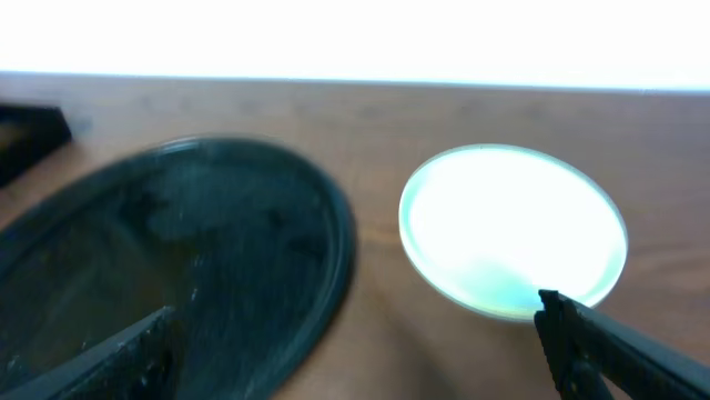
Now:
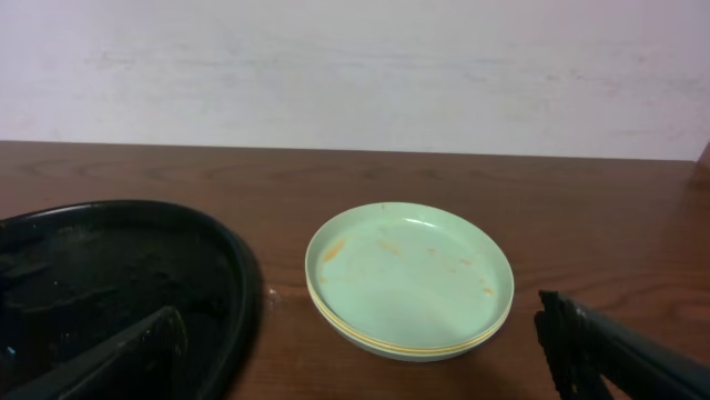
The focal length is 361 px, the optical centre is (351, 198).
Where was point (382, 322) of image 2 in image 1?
[476, 277]
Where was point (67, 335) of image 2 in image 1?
[196, 262]
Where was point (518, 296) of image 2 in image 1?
[630, 259]
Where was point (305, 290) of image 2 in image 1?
[398, 237]
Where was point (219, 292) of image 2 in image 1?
[317, 233]
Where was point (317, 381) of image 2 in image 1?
[411, 327]
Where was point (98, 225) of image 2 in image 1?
[207, 160]
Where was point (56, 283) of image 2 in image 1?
[181, 215]
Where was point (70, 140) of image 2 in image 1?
[171, 71]
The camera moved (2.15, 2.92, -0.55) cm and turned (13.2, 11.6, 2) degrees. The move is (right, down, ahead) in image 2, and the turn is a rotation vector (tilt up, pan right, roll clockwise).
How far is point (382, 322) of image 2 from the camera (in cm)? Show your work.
In image 1: (476, 277)
Lens distortion: small
Corrected for the turn = (476, 277) rotated by (-13.2, -11.6, -2) degrees = (409, 361)
Shift in y = 361 - 322 = 39 px
Pixels from centre = 361 - 198 = 163 px
Depth = (focal length · move down - pixels from centre · move ahead) / shift = (361 · 2.92 - 163 · (-0.55)) / 39 = (1054.12 - (-89.65)) / 39 = 1143.77 / 39 = 29.3 cm
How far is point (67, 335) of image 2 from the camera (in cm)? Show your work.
In image 1: (196, 262)
Lens distortion: small
Corrected for the turn = (196, 262) rotated by (-13.2, -11.6, -2) degrees = (87, 376)
Shift in y = 376 - 335 = 41 px
Pixels from centre = 376 - 198 = 178 px
Depth = (focal length · move down - pixels from centre · move ahead) / shift = (361 · 2.92 - 178 · (-0.55)) / 41 = (1054.12 - (-97.9)) / 41 = 1152.02 / 41 = 28.1 cm
